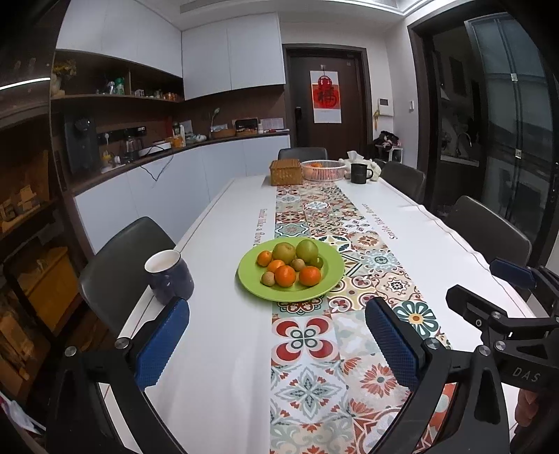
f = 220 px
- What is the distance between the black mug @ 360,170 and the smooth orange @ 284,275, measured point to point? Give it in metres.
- about 0.815 metres
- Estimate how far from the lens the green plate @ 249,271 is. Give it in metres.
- about 0.437 metres
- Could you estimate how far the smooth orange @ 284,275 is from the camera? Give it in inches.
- about 15.3 inches
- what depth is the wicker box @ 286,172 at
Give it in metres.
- about 1.017 metres
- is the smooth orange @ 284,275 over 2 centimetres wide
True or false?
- true
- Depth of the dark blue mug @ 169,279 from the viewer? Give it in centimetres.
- about 34.5 centimetres
